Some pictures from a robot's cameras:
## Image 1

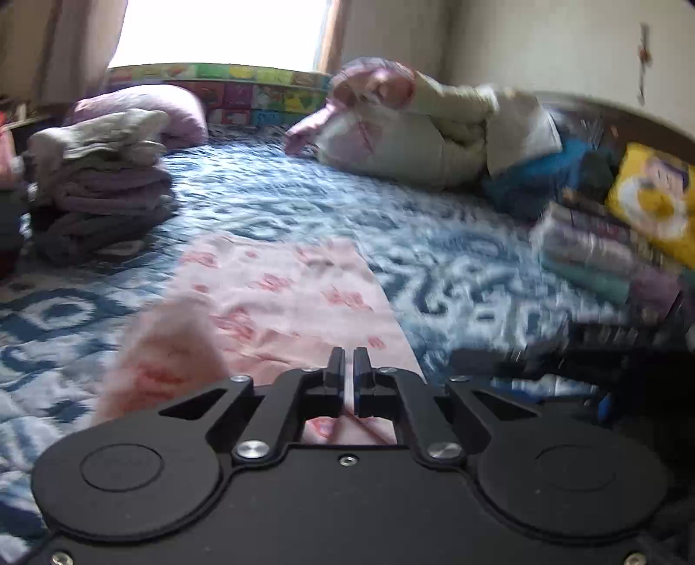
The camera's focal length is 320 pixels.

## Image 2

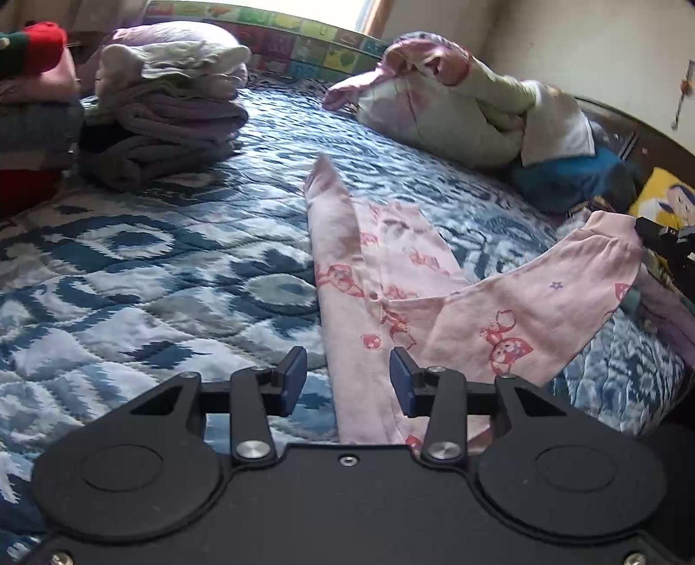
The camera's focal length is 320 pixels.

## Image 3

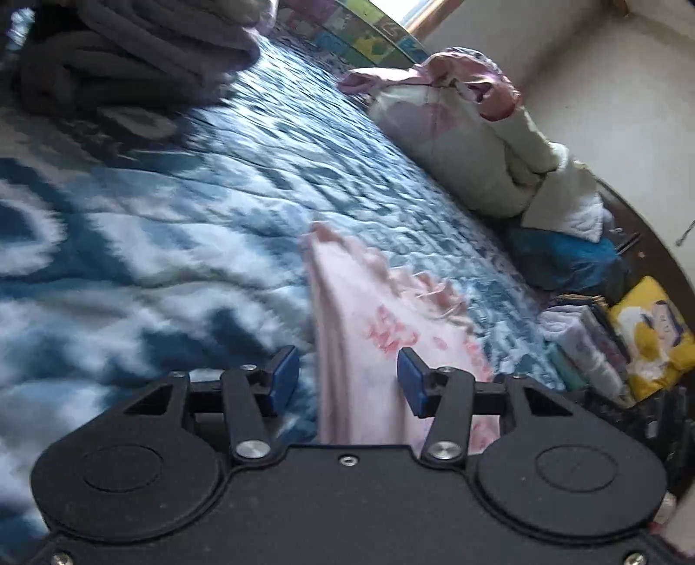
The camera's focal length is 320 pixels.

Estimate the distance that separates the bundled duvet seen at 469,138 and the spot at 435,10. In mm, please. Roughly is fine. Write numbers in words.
one thousand ninety-six millimetres
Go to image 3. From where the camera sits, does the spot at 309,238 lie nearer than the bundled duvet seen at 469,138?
yep
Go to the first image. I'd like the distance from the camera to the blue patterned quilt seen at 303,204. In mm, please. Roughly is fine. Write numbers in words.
six hundred millimetres
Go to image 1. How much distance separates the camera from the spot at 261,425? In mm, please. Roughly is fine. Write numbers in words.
sixty-eight millimetres
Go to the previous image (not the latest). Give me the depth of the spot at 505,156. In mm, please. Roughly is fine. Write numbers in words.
nine hundred sixty-four millimetres
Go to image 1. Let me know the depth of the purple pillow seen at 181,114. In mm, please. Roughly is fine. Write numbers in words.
nine hundred ninety-four millimetres
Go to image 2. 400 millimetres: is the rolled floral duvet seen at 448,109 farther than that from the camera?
yep
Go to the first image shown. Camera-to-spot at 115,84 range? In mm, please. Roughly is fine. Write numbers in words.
one thousand one hundred twenty-six millimetres
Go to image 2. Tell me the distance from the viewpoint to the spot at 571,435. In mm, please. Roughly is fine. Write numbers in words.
fifty-six millimetres
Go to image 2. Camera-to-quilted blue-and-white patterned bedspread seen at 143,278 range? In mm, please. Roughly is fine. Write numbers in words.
two hundred three millimetres
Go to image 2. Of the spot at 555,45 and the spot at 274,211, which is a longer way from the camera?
the spot at 555,45
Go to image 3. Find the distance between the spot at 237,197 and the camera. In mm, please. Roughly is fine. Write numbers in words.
two hundred fourteen millimetres
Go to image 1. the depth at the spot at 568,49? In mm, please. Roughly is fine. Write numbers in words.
nine hundred forty-two millimetres
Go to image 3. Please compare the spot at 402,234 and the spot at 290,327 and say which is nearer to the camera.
the spot at 290,327
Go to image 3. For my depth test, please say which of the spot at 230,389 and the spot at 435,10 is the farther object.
the spot at 435,10
